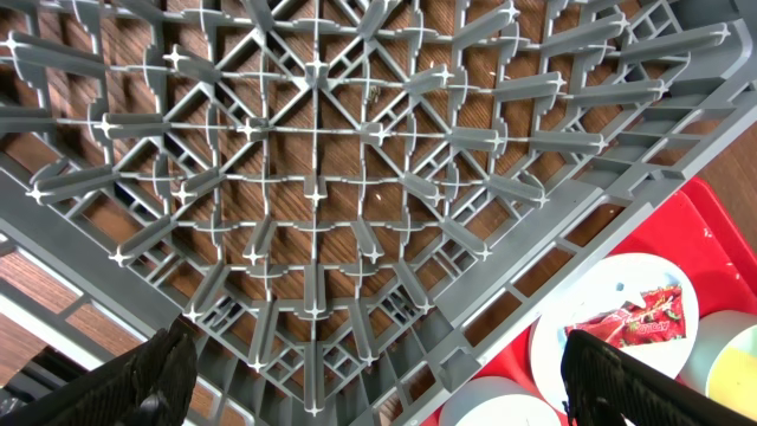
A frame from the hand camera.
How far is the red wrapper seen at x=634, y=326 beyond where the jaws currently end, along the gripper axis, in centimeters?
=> Close to 21.3 cm.
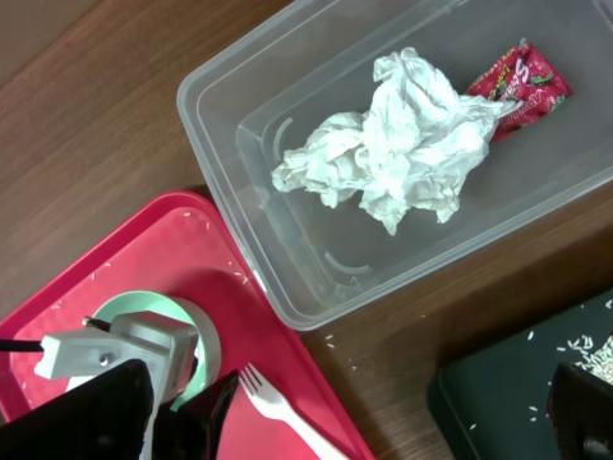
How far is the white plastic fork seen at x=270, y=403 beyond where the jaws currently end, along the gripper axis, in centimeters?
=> Close to 18.9 cm.
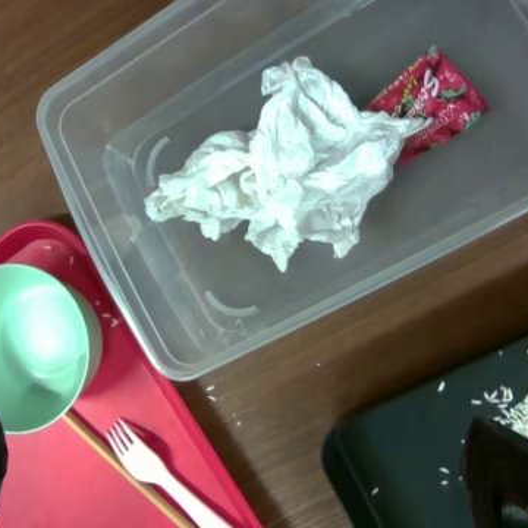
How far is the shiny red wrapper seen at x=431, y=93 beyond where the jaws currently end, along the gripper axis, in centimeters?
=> Close to 25.4 cm.
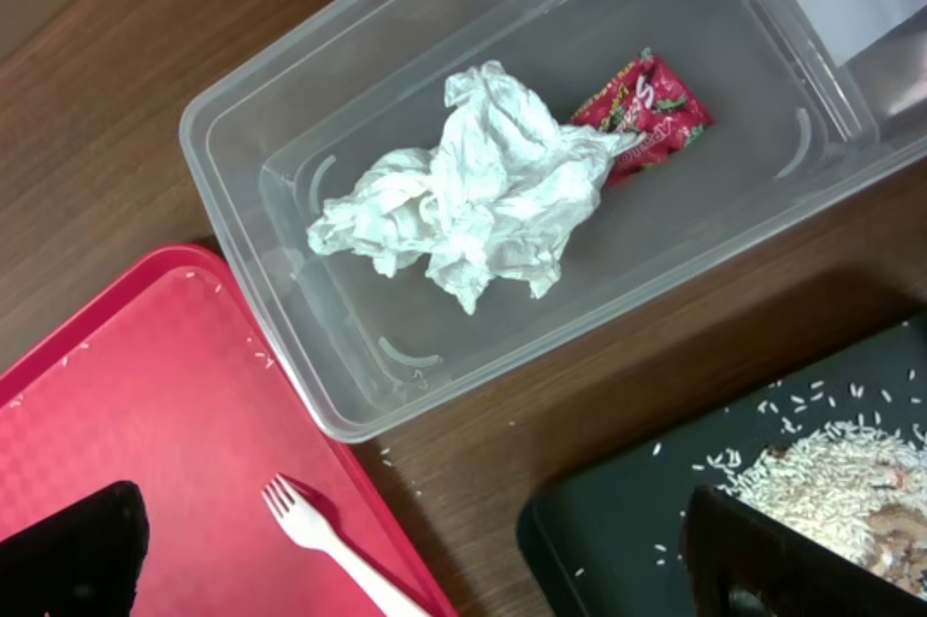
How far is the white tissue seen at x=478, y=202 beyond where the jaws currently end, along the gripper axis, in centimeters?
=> Close to 22.8 cm.
